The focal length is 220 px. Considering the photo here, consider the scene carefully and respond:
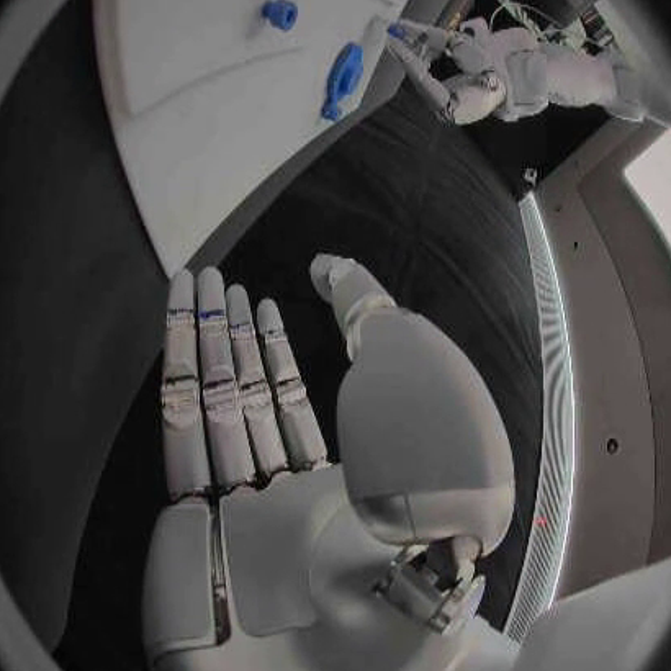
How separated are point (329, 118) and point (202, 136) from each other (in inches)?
7.38

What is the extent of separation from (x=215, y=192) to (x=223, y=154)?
2.6cm

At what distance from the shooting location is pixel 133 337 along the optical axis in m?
0.135

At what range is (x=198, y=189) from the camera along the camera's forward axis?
0.403 ft

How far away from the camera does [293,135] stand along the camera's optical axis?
20.0 cm

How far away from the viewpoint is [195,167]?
0.108 m

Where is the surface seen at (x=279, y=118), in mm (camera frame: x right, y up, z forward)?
(-49, 155, 157)

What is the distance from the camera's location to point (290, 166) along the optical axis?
0.270 meters

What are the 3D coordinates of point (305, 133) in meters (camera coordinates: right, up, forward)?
(-0.035, 0.192, 0.219)

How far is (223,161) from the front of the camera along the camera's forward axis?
129mm

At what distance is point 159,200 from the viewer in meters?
0.095

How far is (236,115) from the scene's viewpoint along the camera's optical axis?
111 mm

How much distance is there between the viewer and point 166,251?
0.124 metres

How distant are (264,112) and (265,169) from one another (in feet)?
0.201

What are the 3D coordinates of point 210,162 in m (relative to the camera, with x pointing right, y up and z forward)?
(-0.084, 0.095, 0.118)
